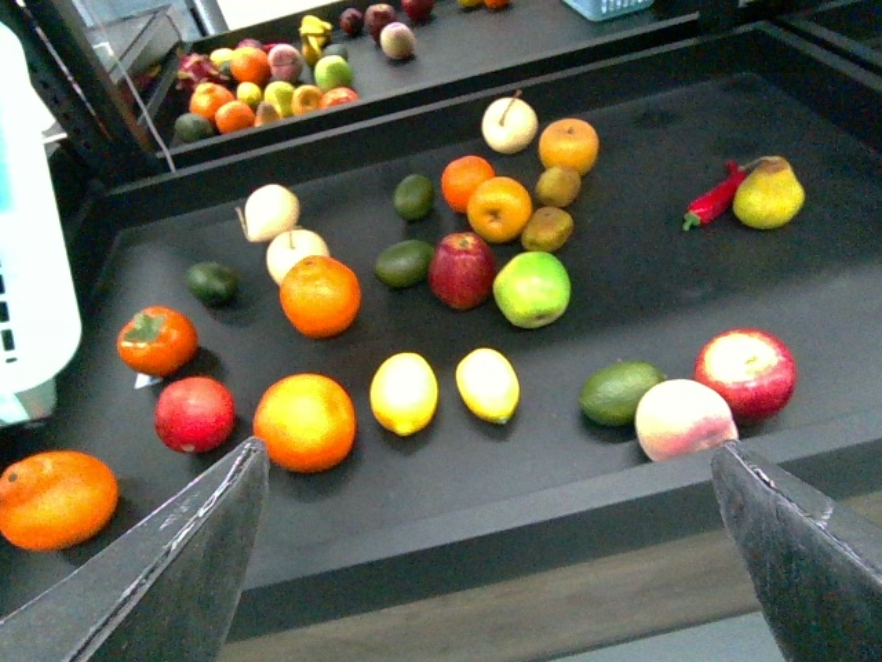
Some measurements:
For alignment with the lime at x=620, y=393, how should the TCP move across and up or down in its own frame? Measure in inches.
The alignment correction needed for the lime at x=620, y=393 in the gripper's own frame is 6 inches right and 9 inches down.
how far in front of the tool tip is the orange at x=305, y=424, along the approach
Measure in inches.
The orange at x=305, y=424 is 13 inches ahead.
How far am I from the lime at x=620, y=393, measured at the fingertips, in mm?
Around 431 millimeters, I'd say.
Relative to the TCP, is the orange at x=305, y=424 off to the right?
No
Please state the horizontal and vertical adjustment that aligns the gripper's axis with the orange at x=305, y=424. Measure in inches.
It's 5 inches left and 10 inches down in the gripper's frame.
